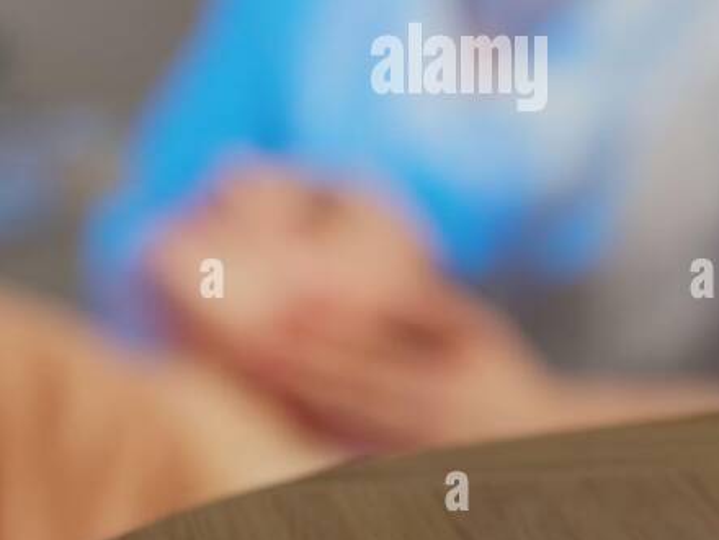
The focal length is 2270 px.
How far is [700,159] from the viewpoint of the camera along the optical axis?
8.36ft

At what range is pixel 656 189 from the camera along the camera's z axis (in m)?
2.56

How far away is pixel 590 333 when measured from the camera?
2.57m

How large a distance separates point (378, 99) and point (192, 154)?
0.75 ft

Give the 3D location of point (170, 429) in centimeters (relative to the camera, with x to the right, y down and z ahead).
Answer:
(-17, 15, 211)

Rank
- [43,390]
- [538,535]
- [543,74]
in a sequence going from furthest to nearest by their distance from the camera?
[543,74]
[43,390]
[538,535]

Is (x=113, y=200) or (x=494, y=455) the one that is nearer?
(x=494, y=455)

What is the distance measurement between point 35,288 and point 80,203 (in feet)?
0.36

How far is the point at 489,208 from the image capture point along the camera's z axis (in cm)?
259

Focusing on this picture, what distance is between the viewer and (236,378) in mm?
2529

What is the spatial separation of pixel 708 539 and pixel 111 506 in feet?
4.38

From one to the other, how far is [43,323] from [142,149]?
232 mm

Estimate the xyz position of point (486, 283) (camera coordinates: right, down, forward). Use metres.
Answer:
(0.14, 0.02, 2.58)

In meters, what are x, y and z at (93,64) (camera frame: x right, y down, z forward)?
(-0.31, -0.24, 2.66)

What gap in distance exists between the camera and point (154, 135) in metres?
2.65

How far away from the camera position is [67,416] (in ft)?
6.40

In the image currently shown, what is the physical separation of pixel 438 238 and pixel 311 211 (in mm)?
148

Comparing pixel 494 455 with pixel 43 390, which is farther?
pixel 43 390

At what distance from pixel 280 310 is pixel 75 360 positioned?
518 millimetres

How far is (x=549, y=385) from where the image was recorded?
2.57 m

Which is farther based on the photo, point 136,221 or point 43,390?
point 136,221

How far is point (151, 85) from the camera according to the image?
2.66 metres

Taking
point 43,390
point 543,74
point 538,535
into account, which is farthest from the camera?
point 543,74
